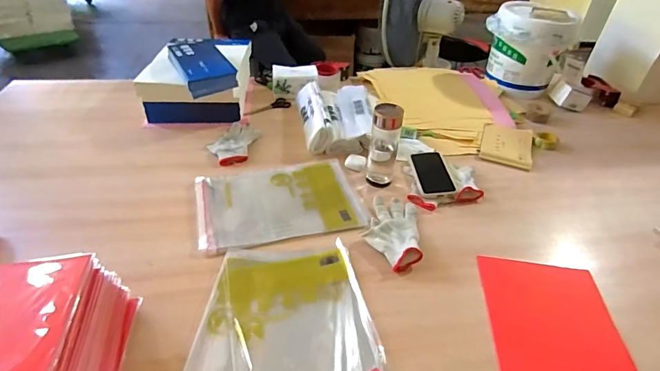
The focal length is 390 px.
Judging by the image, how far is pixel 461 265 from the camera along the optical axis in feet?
2.352

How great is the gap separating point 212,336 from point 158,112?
27.40 inches

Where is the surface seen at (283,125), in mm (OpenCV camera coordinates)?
(-130, -167, 1076)

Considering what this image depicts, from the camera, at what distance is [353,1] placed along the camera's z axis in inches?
100.22

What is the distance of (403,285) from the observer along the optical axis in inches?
26.21

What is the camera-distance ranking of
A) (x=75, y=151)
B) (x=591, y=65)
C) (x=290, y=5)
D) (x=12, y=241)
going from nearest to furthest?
(x=12, y=241)
(x=75, y=151)
(x=591, y=65)
(x=290, y=5)

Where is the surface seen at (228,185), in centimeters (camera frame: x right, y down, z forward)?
(-22.8, 0.1, 87.0)

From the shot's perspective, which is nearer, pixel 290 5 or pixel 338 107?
pixel 338 107

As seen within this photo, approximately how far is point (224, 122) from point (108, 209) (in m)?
0.392

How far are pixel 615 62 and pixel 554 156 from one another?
1.966ft

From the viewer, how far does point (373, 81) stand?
4.208ft

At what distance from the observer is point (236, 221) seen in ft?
2.558

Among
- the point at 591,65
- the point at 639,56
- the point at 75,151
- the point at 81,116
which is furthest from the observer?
the point at 591,65

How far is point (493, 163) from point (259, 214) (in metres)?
0.617

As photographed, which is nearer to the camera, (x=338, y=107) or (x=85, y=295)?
(x=85, y=295)

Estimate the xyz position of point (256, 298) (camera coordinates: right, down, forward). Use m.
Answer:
(-0.122, 0.189, 0.641)

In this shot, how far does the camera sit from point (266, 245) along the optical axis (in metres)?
0.738

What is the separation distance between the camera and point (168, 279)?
670mm

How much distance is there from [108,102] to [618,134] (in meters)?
1.441

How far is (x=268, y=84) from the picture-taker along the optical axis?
1.297 m

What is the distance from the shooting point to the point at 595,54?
1.408m

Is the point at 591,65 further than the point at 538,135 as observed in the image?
Yes

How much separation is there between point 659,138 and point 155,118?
1.424m
